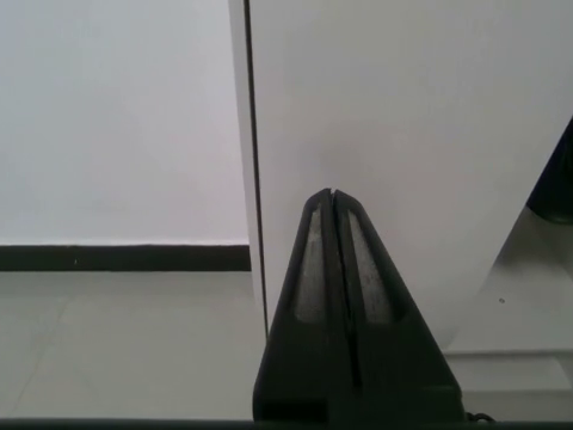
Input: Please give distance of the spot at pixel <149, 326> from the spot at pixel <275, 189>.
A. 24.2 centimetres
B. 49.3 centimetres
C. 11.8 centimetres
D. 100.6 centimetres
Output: B. 49.3 centimetres
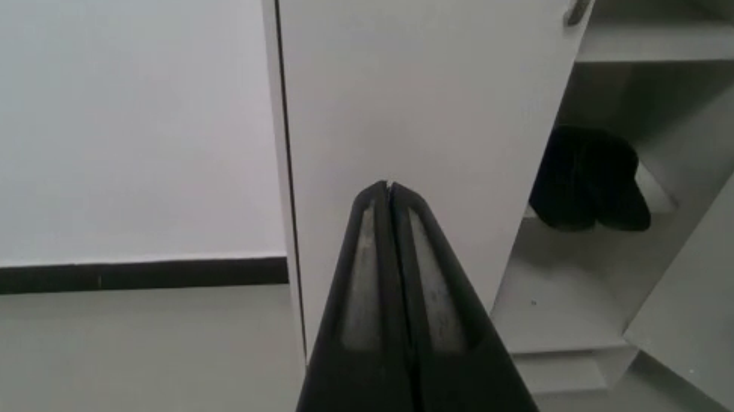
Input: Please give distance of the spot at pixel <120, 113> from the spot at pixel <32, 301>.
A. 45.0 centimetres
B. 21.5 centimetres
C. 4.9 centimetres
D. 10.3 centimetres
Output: A. 45.0 centimetres
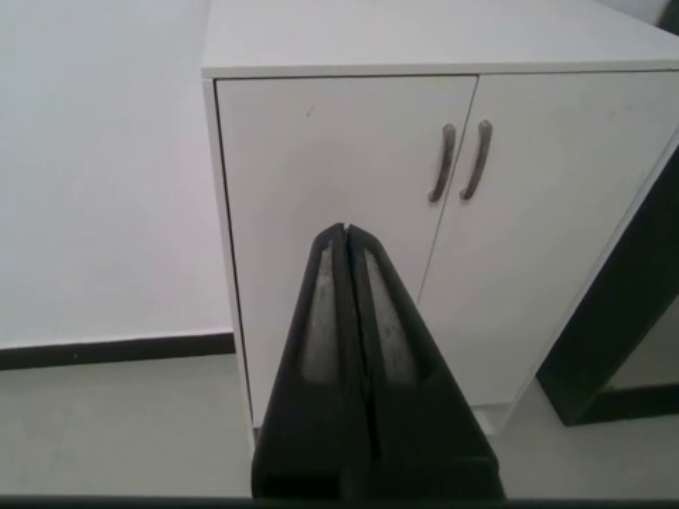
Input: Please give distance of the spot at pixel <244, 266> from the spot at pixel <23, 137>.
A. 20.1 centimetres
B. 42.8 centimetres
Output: B. 42.8 centimetres
